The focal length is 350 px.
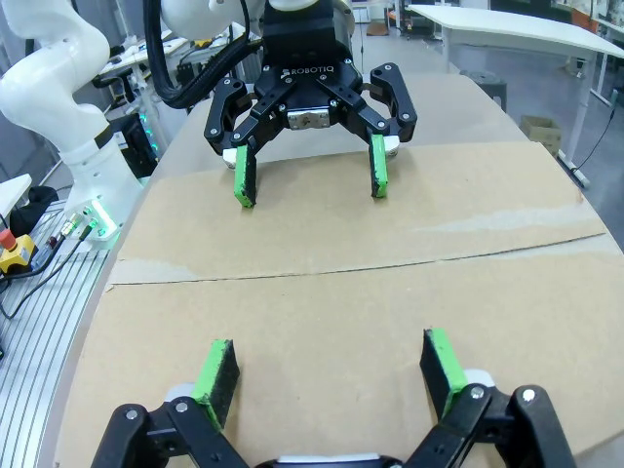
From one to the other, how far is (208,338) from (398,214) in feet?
0.448

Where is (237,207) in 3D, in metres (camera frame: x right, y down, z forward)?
(-0.053, -0.024, 0.244)

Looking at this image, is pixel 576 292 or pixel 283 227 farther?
pixel 283 227

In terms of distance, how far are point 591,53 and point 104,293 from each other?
1869 mm

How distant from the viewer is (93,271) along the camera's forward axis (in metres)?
0.575

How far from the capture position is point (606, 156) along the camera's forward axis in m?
1.794

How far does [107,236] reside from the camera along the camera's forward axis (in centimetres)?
60.8

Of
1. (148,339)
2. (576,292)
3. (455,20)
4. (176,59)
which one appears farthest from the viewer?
(176,59)

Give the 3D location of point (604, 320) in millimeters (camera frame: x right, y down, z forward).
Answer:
(146, 40, 131)

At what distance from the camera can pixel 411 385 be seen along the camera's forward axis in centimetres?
14.1

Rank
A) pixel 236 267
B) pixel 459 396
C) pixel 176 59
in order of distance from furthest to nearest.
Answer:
pixel 176 59
pixel 236 267
pixel 459 396

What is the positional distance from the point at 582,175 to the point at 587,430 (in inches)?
84.19

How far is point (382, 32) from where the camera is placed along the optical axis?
12.982 ft

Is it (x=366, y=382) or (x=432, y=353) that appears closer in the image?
(x=432, y=353)

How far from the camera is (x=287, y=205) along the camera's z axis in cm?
23.9

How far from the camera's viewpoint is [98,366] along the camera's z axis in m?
0.162

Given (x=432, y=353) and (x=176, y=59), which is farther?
(x=176, y=59)

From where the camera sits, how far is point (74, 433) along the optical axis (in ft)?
0.411

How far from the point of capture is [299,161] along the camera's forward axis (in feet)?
0.899

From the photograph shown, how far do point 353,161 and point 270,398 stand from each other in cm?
18.5

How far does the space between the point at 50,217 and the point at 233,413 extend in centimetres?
88.2

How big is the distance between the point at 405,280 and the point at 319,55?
6.85 inches

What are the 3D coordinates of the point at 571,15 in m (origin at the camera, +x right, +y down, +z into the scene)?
(3.517, -3.061, 3.114)
